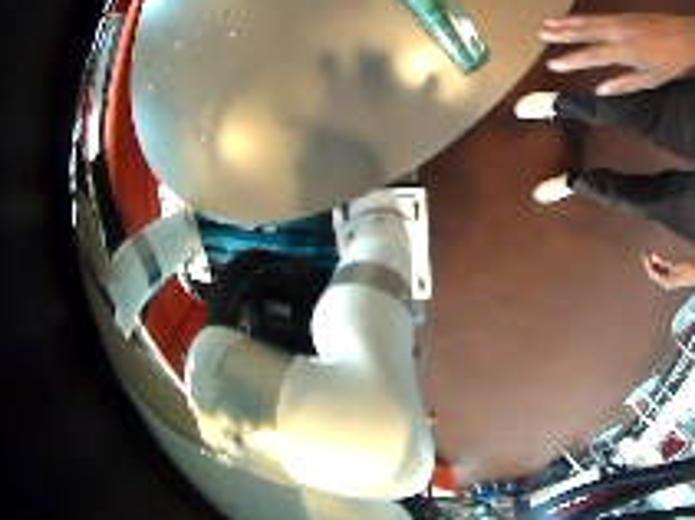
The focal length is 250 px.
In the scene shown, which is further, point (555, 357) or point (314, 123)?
point (555, 357)

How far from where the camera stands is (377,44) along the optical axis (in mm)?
211

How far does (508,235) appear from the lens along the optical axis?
3.332 ft

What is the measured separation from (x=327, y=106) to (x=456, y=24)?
162 mm

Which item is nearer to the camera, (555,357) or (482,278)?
(482,278)

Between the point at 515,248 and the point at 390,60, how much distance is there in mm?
1136

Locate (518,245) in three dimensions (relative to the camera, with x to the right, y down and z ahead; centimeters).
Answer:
(79.3, -3.1, 102.6)

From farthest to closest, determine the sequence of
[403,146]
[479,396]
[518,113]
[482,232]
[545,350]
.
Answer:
[479,396]
[545,350]
[482,232]
[518,113]
[403,146]

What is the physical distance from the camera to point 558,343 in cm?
131.4

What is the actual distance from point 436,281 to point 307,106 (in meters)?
1.128

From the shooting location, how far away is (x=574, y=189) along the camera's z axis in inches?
26.67

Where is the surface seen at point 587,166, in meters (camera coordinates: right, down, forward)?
(1.066, -0.391, 0.709)

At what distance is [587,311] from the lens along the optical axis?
1.123 metres

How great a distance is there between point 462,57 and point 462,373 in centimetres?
182.9

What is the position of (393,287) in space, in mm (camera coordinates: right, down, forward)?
(43, 27, 258)

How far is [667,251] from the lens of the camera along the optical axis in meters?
0.719

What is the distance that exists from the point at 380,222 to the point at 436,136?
15.2 centimetres

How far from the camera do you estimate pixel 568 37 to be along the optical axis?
106 millimetres

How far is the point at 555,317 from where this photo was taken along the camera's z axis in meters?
1.203

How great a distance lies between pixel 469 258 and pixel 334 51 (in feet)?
3.648

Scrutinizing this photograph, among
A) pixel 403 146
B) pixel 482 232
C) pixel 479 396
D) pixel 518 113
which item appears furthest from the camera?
pixel 479 396

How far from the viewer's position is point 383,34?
0.204 metres

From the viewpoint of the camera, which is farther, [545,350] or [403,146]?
[545,350]
